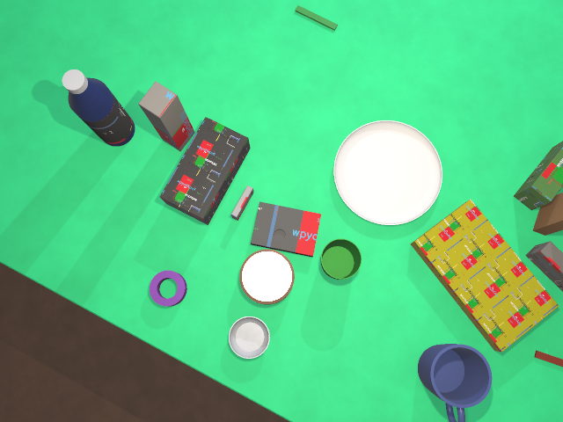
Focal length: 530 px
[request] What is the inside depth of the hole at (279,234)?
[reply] 0.005 metres
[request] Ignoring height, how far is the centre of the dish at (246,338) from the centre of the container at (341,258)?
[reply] 0.182 metres
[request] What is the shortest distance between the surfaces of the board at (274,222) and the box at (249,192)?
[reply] 0.018 metres
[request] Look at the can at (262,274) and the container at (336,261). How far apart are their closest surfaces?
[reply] 0.043 metres
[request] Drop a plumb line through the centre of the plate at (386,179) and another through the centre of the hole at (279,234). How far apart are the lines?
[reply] 0.207 metres
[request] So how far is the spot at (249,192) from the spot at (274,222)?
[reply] 0.063 metres
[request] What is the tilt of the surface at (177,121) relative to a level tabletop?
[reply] 90°
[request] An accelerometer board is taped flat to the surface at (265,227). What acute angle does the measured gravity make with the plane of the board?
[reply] 90°
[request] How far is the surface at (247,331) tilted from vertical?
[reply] 90°
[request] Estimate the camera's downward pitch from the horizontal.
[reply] 79°
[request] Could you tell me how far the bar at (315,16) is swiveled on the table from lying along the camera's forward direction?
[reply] 61°
